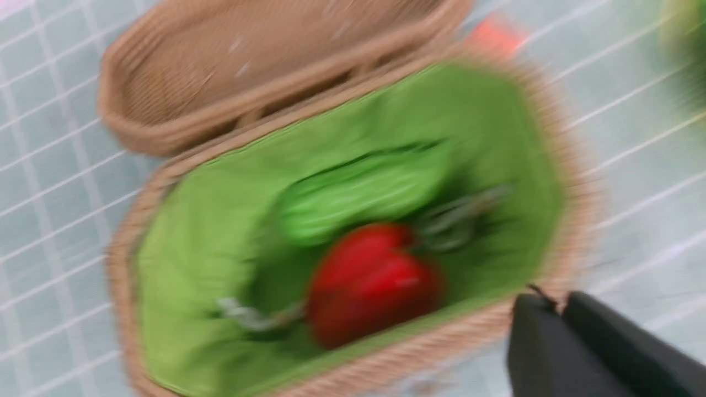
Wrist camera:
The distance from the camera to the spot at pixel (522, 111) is twenty-eight centimetres.
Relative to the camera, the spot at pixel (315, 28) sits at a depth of thirty-nine centimetres.
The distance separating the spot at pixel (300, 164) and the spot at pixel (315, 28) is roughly thirteen centimetres.
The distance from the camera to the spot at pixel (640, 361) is nine centimetres.
